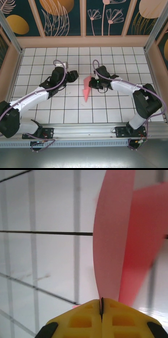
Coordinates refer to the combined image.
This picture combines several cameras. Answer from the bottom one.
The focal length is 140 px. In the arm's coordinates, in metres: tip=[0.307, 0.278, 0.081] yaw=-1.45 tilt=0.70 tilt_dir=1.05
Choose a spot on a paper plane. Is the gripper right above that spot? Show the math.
Paper plane: pixel (113, 238)
Where the gripper would land: (137, 282)
Error right in the picture ≈ -0.022 m
Error up in the picture ≈ 0.047 m
Picture right, in the arm's axes = (cos(yaw), sin(yaw)) = (cos(-1.45), sin(-1.45)) = (0.121, -0.993)
Picture up, in the arm's axes = (-sin(yaw), cos(yaw)) = (0.993, 0.121)
Move = error right × picture right + error up × picture up = -0.022 × (0.121, -0.993) + 0.047 × (0.993, 0.121) = (0.044, 0.028) m
Target = tip + move = (0.307, 0.278) + (0.044, 0.028) = (0.351, 0.306) m
Length of the move = √(0.044² + 0.028²) = 0.052 m
Lined up (within 0.02 m)? 0.052 ≥ 0.02, so no
